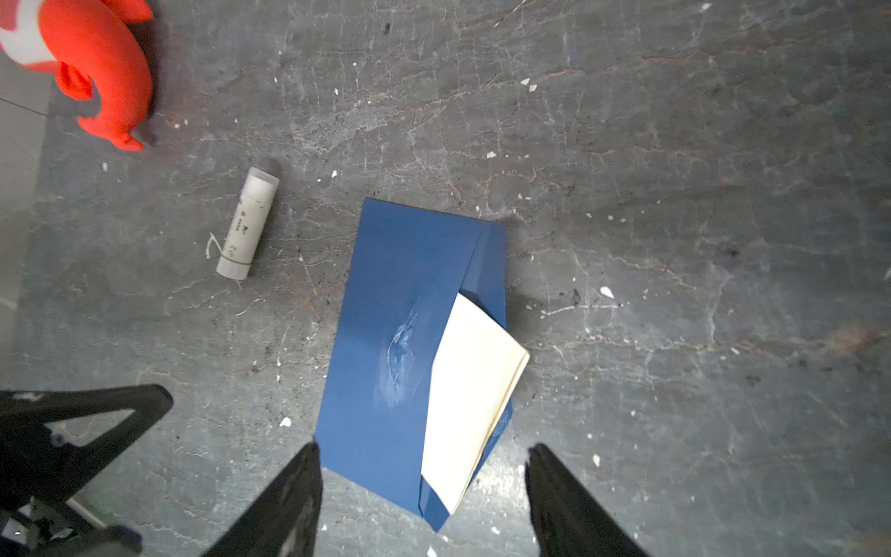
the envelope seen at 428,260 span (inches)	8.7
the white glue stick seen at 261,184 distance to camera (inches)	11.0
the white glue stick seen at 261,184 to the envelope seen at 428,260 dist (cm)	16.5
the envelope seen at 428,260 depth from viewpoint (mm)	249
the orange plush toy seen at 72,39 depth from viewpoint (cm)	30.7
